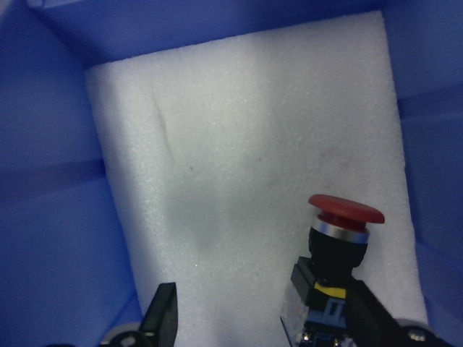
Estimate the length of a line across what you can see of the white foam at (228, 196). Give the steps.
Real span ≈ 17.7 cm
Endpoints: (120, 216), (404, 165)
Span in the image = √((404 - 120)² + (216 - 165)²) = 289 px
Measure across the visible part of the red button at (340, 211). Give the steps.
Real span ≈ 3.5 cm
Endpoints: (309, 202), (377, 223)
Span in the image = √((377 - 309)² + (223 - 202)²) = 71 px
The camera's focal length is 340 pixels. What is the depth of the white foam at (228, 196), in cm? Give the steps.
Depth = focal length · real span / span in the image = 340 · 17.7 / 289 = 20.8 cm
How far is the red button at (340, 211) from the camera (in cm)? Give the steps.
Depth = focal length · real span / span in the image = 340 · 3.5 / 71 = 16.8 cm
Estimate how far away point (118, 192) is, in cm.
20.8
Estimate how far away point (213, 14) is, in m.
0.17
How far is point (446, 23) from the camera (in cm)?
14.6
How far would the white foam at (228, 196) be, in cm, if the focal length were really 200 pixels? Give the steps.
Depth = focal length · real span / span in the image = 200 · 17.7 / 289 = 12.2 cm
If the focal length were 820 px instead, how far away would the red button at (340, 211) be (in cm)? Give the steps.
Depth = focal length · real span / span in the image = 820 · 3.5 / 71 = 40.4 cm
